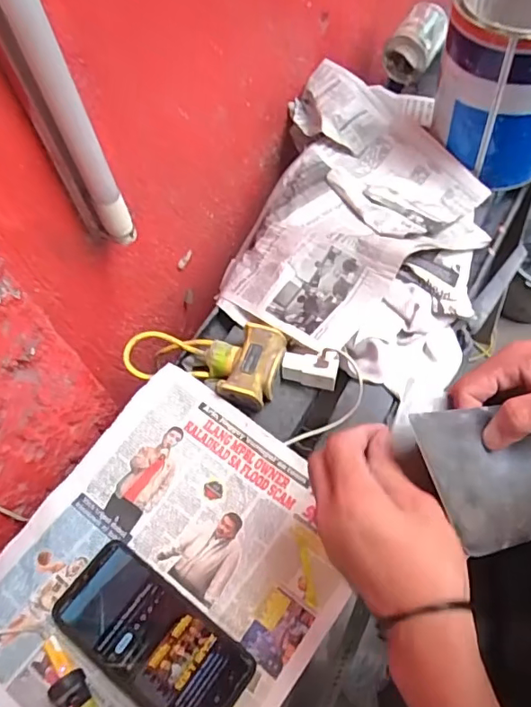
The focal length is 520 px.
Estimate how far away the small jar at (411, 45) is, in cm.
76.5
